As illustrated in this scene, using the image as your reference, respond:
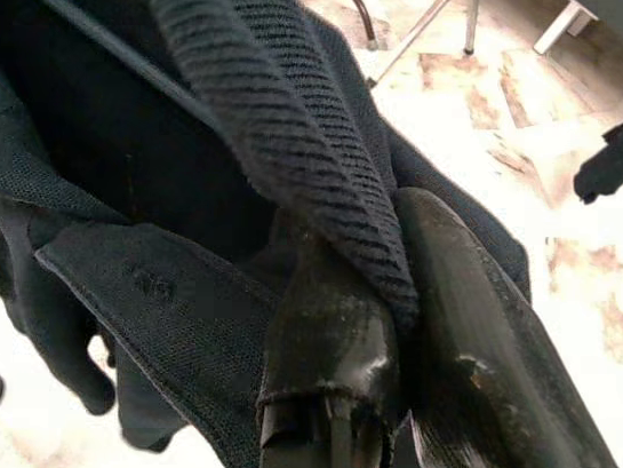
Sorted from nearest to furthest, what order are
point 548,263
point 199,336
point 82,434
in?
point 199,336
point 82,434
point 548,263

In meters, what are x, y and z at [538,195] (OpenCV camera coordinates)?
(0.569, -0.098, 1.164)

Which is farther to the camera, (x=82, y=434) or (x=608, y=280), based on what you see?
(x=608, y=280)

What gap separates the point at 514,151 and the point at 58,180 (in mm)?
1271

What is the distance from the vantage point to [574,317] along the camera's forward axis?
100.4cm

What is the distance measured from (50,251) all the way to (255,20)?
0.089 m

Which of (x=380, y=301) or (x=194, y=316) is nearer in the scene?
(x=380, y=301)

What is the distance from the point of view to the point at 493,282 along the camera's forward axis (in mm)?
62

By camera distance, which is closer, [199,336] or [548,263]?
[199,336]

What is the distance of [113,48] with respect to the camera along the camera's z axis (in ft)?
0.391

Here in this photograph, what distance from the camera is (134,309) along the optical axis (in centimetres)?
10.7

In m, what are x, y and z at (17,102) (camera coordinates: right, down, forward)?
(-0.082, -0.037, 0.128)

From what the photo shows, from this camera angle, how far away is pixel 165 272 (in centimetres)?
11.1

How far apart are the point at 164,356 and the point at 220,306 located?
0.052 feet

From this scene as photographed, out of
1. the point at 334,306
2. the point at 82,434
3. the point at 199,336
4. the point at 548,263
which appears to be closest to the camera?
the point at 334,306

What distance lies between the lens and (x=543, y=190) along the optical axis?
117.6cm

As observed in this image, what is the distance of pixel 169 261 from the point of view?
0.371ft

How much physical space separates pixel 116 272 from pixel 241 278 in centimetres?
3.1

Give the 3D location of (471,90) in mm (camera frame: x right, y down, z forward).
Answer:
(456, -407, 1313)

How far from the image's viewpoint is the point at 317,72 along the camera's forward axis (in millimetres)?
69

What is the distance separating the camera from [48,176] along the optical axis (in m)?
0.129

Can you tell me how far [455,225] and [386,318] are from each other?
0.074ft

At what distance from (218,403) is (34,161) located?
0.284 ft
